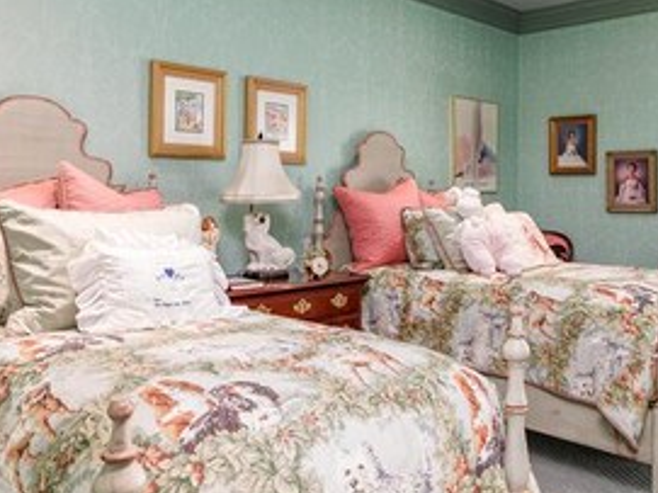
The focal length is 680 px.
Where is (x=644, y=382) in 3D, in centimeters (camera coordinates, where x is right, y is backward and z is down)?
(125, -260, 53)

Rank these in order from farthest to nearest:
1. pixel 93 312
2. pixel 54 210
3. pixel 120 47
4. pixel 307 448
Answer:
pixel 120 47 → pixel 54 210 → pixel 93 312 → pixel 307 448

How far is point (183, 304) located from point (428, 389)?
36.5 inches

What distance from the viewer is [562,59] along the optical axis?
16.3 ft

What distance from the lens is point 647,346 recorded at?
8.57 feet

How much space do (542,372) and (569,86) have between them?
9.38 feet

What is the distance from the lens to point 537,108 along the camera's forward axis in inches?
203

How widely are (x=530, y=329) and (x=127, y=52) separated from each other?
2.21 meters

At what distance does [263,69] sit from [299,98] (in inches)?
11.0

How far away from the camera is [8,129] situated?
9.16 ft

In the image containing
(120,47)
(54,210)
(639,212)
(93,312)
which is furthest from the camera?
(639,212)

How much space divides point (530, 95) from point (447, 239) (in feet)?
7.40

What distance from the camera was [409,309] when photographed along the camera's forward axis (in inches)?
135

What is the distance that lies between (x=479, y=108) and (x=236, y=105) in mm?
2152

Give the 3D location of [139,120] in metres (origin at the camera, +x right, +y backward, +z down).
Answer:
(-0.86, -3.23, -0.60)

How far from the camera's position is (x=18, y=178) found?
2.82 m

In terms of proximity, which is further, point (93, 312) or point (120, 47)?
point (120, 47)

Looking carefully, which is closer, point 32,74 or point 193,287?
point 193,287

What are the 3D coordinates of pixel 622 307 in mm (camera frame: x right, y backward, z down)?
(1226, -2712, 247)

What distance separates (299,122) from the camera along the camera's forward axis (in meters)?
3.84

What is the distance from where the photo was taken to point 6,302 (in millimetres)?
2316

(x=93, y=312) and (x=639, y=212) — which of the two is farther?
(x=639, y=212)

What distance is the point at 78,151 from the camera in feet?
9.83
